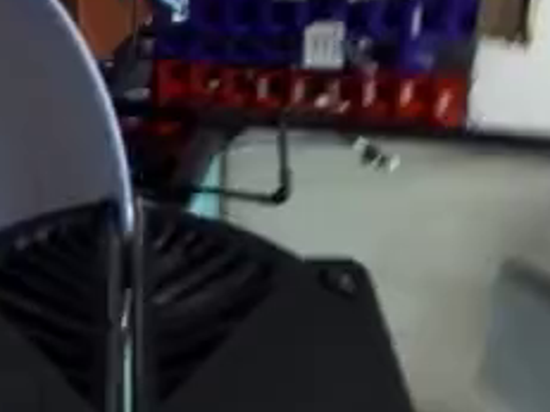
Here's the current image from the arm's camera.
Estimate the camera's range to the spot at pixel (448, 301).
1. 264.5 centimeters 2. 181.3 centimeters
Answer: 1. 264.5 centimeters
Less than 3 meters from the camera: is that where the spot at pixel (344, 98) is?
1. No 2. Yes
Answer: 1. No
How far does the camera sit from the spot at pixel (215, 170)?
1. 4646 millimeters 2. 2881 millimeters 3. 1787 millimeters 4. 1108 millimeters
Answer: 2. 2881 millimeters
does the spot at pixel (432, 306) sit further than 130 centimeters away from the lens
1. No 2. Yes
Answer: 2. Yes
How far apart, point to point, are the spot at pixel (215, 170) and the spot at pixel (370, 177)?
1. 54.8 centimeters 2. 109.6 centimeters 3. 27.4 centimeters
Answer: 1. 54.8 centimeters
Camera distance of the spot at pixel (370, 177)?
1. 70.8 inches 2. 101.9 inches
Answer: 2. 101.9 inches
